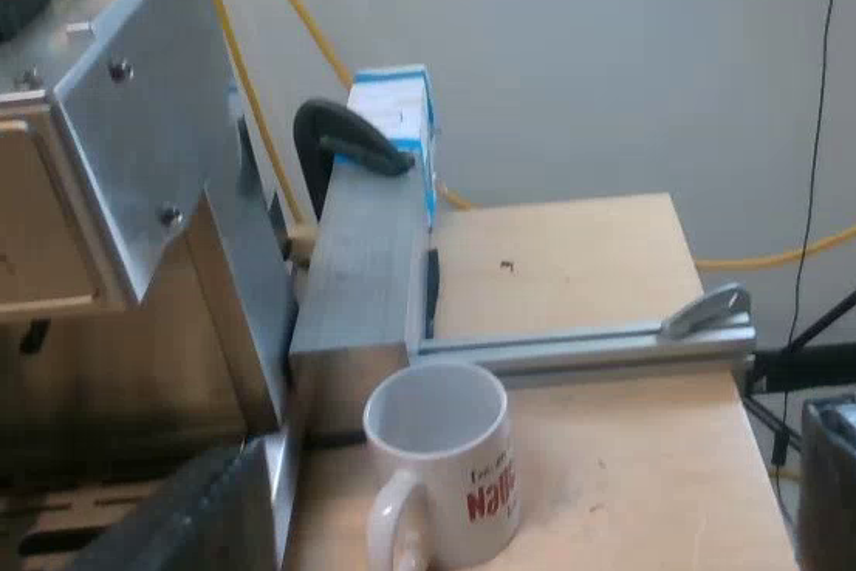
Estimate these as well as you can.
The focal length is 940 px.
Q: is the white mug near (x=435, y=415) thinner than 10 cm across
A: yes
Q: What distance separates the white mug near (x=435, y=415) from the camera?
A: about 57.9 cm
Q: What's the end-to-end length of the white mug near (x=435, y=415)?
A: about 11.8 cm
